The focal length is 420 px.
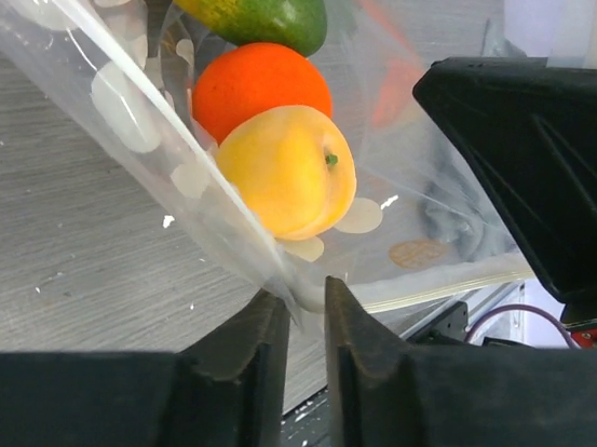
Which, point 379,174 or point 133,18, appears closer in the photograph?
point 133,18

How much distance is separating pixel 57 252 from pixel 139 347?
3.14 inches

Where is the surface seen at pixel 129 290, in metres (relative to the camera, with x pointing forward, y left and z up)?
(0.265, 0.105, -0.042)

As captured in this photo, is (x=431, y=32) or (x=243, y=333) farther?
(x=431, y=32)

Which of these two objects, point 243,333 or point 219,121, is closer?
point 243,333

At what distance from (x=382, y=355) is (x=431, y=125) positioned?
1.427 feet

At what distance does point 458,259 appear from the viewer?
519mm

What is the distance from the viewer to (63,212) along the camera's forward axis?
237 mm

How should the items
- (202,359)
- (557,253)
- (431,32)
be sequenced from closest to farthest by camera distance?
(202,359)
(557,253)
(431,32)

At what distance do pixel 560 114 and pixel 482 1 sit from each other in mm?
505

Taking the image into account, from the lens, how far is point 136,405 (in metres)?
0.032

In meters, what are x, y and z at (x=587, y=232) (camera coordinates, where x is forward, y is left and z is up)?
(0.115, -0.081, -0.003)

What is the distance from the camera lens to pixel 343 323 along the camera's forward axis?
9.7 cm

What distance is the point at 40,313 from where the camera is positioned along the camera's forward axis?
0.234 metres

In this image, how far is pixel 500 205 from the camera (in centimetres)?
12.7

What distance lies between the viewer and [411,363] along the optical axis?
0.035m

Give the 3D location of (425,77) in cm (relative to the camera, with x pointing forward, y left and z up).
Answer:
(12.9, -3.9, 4.5)

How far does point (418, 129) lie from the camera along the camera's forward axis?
455 mm

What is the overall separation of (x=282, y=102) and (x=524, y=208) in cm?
13.3

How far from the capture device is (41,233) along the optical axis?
231 mm

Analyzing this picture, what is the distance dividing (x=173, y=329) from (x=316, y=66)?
9.19 inches

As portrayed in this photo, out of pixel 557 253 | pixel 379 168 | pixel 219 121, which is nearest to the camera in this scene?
pixel 557 253
